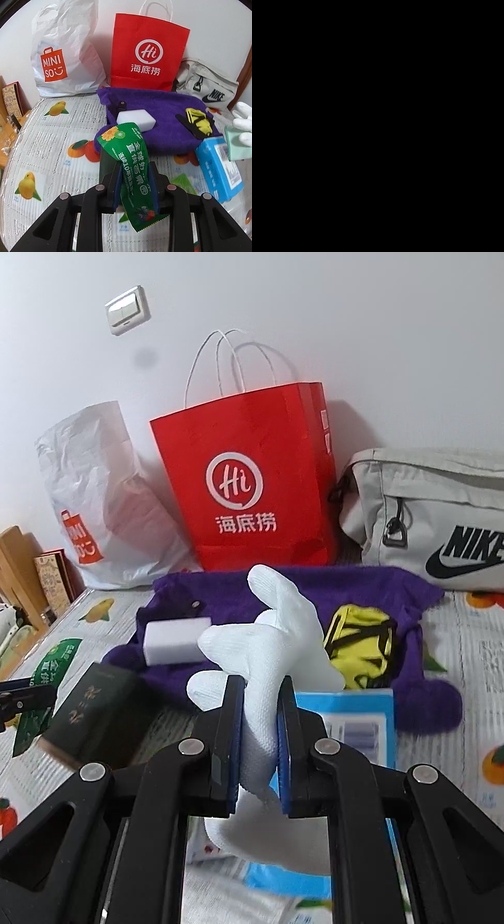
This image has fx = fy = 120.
1. The red paper bag at pixel (147, 54) — depth?
In camera coordinates, the red paper bag at pixel (147, 54) has a depth of 32.0 cm.
2. the white MINISO bag at pixel (63, 54) vs the surface at (205, 91), which is further away
In terms of distance to the camera, between the white MINISO bag at pixel (63, 54) and the surface at (205, 91) the larger belongs to the surface at (205, 91).
3. Camera distance of the green snack packet at pixel (133, 163)?
The depth of the green snack packet at pixel (133, 163) is 11.6 cm.
